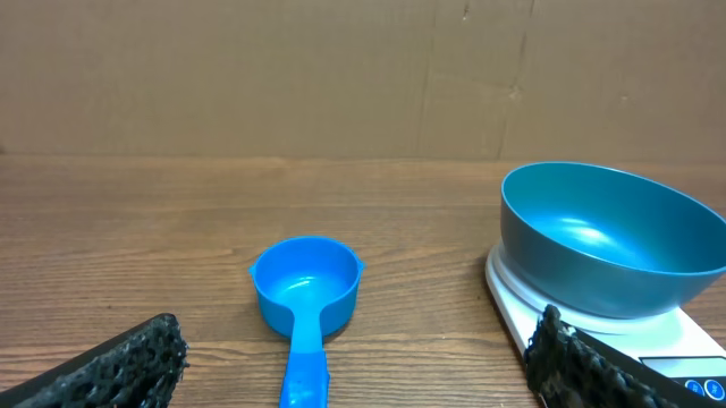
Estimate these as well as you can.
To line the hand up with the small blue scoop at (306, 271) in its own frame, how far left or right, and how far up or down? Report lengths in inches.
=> Shift 2.1 in to the left and 5.3 in down.
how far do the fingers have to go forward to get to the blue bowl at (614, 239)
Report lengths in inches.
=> 9.3 in ahead.
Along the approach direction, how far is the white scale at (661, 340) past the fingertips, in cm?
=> The white scale at (661, 340) is 13.8 cm ahead.
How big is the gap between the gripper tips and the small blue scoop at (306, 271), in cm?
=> The gap is 25.6 cm.
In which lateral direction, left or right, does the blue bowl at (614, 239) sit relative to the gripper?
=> Should be right.
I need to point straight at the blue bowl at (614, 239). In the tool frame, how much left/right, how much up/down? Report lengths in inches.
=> To line the gripper up with the blue bowl at (614, 239) in its own frame, it should move 9.6 in to the right and 4.5 in down.
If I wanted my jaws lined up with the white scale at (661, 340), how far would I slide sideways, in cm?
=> Looks like 23.2 cm to the right.
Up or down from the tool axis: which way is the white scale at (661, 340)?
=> To aim directly at the white scale at (661, 340), the end effector must shift, in its own frame, down.
